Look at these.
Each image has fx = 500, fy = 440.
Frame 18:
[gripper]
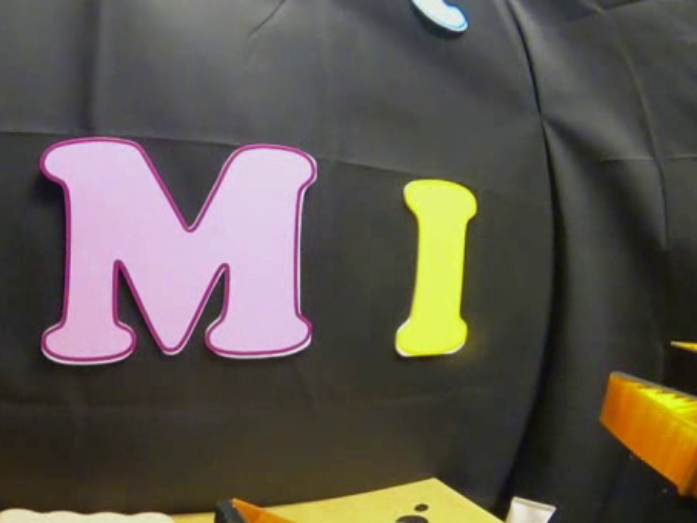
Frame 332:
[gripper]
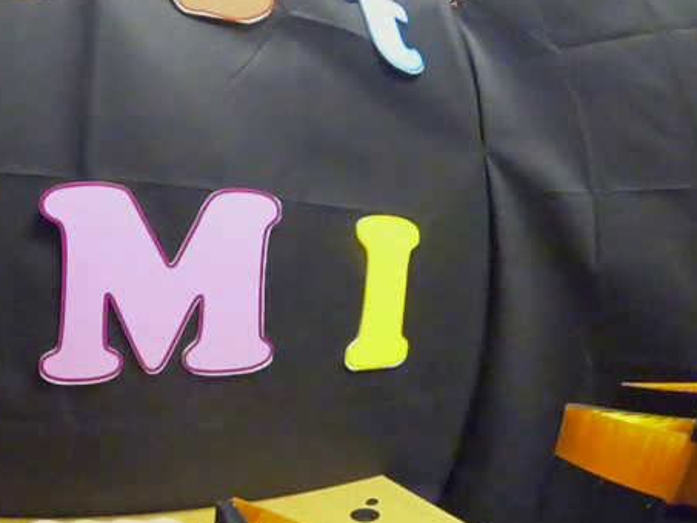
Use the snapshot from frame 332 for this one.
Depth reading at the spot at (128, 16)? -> 64.0 cm
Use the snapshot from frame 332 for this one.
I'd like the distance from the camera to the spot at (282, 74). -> 82.5 cm
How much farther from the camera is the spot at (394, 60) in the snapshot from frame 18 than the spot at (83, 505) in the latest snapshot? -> 18.2 cm
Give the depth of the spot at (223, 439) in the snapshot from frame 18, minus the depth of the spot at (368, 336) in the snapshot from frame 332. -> -26.4 cm
